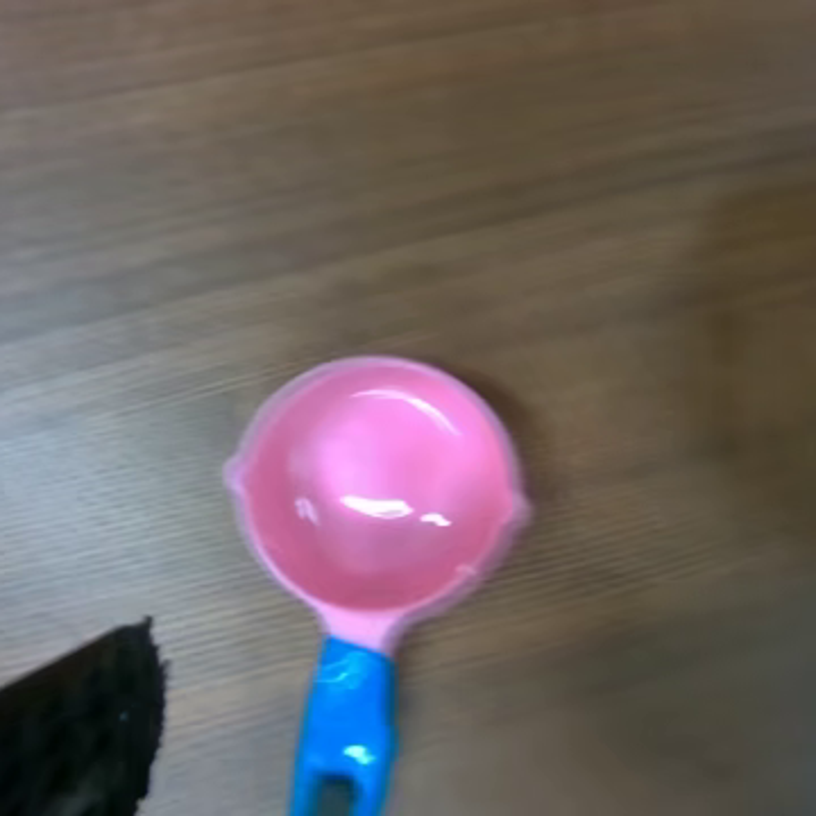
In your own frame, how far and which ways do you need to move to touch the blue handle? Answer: 4.6 cm to the left; 10.2 cm down; 7.6 cm forward
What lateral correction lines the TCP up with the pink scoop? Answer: 4.2 cm to the left
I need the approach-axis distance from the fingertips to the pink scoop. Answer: 12.0 cm
